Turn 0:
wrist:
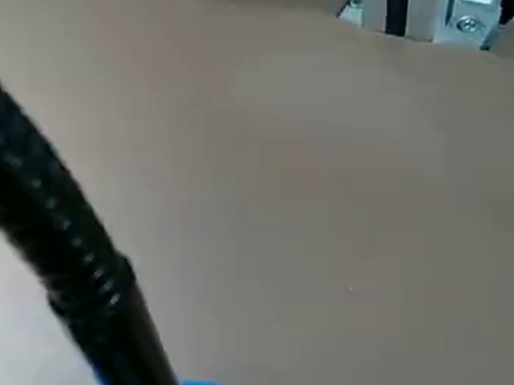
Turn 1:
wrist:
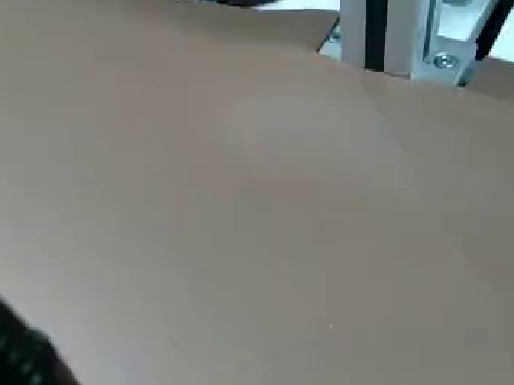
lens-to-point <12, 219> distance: 27 cm
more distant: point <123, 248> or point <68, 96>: point <68, 96>
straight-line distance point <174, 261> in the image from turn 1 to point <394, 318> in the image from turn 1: 10 cm
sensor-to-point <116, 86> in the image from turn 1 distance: 33 cm
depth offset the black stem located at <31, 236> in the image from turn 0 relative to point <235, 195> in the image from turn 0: -20 cm
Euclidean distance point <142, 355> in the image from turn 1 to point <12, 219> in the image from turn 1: 11 cm
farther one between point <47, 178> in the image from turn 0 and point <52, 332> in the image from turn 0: point <52, 332> in the image from turn 0
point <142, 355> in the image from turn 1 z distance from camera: 22 cm
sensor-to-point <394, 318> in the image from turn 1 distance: 22 cm
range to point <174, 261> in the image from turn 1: 25 cm
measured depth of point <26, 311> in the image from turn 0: 23 cm
